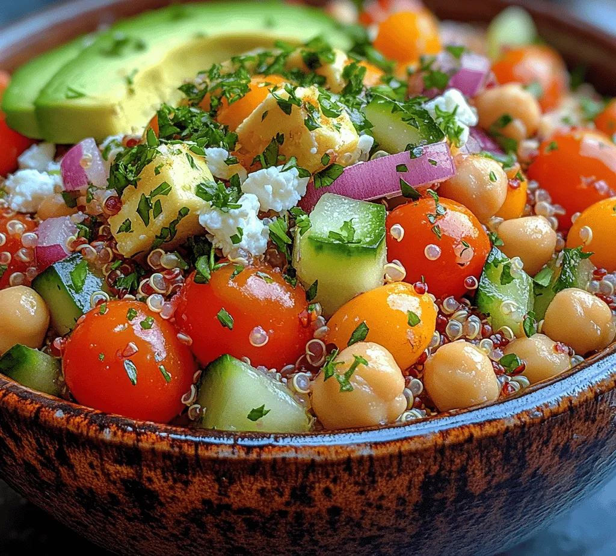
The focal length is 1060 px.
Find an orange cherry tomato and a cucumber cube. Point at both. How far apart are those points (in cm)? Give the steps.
Orange cherry tomato: at (247, 315), depth ≈ 18.1 cm
Cucumber cube: at (341, 250), depth ≈ 17.9 cm
Gap in the image plane ≈ 1.9 cm
Depth gap = 18.1 − 17.9 = 0.2 cm
Straight-line distance = √(gap in the image plane² + depth gap²) = √(1.9² + 0.2²) = 1.9 cm
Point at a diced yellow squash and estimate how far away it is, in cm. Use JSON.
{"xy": [296, 130], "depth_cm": 18.9}
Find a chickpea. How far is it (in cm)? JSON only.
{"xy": [365, 390], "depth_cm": 16.8}
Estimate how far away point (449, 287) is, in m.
0.19
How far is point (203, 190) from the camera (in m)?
0.18
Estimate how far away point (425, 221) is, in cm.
18.9
